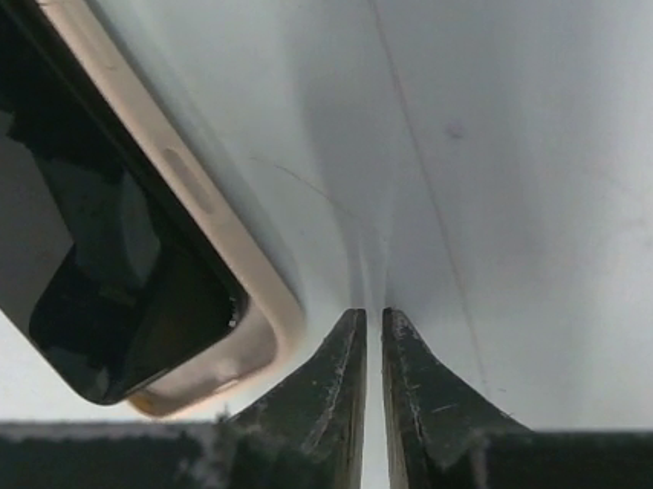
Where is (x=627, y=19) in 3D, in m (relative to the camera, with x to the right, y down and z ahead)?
(0.057, -0.043, 0.109)

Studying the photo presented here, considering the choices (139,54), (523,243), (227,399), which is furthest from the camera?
(227,399)

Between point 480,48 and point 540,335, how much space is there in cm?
6.9

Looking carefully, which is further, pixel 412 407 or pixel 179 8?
pixel 179 8

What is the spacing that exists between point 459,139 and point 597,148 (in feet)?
0.10

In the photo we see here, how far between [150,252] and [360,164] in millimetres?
60

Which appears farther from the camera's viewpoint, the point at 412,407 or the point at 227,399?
the point at 227,399

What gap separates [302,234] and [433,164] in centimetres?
4.3

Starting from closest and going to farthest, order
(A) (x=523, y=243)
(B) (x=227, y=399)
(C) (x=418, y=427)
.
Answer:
(C) (x=418, y=427)
(A) (x=523, y=243)
(B) (x=227, y=399)

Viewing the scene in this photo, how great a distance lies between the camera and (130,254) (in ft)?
0.53

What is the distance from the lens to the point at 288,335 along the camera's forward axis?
17.0cm

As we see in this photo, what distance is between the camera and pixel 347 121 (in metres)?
0.14

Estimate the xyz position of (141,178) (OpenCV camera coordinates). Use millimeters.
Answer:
(-46, -17, 152)

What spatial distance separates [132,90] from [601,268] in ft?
0.40

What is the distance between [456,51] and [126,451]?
112 mm

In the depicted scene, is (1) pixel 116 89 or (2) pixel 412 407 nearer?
(2) pixel 412 407

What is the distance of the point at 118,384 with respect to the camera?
0.607 feet

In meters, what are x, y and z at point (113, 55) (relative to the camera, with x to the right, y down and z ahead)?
(-0.053, -0.047, 0.154)

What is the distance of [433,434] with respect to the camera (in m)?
0.07

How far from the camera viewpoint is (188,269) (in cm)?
16.4

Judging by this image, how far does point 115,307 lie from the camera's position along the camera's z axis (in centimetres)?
17.2

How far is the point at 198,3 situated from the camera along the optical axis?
0.15 metres

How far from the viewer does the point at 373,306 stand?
0.16 meters
